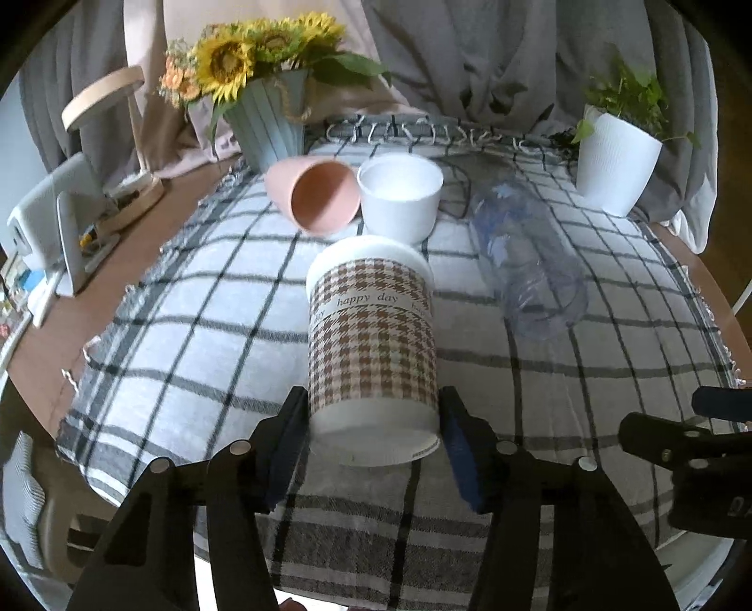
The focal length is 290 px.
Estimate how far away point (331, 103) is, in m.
0.413
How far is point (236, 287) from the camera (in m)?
0.222
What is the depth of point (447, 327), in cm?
18.9
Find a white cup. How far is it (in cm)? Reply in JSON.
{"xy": [400, 185], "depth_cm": 21.8}
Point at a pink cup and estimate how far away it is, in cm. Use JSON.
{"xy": [317, 191], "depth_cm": 25.9}
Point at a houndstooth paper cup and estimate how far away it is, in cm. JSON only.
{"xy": [372, 351], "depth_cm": 10.1}
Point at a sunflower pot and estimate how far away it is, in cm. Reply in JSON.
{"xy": [264, 121], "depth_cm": 32.0}
